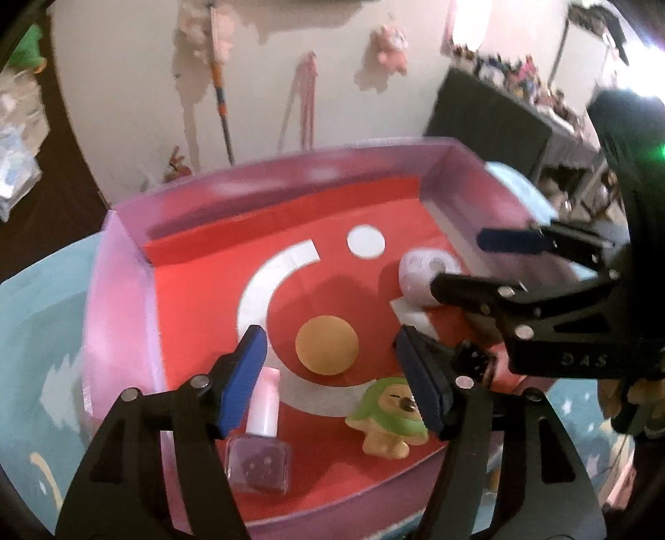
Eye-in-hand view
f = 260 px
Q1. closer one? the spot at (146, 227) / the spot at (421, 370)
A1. The spot at (421, 370).

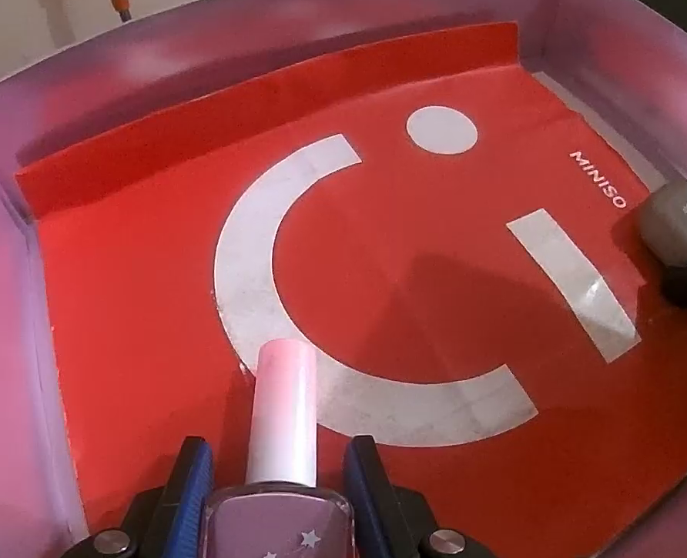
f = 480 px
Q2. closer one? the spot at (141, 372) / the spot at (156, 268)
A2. The spot at (141, 372).

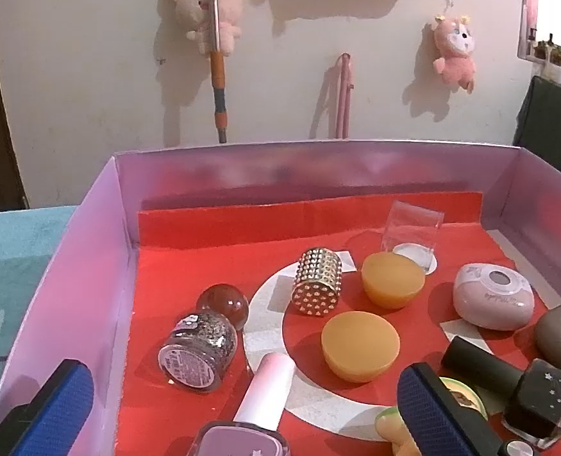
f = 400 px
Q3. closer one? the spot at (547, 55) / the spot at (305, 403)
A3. The spot at (305, 403).

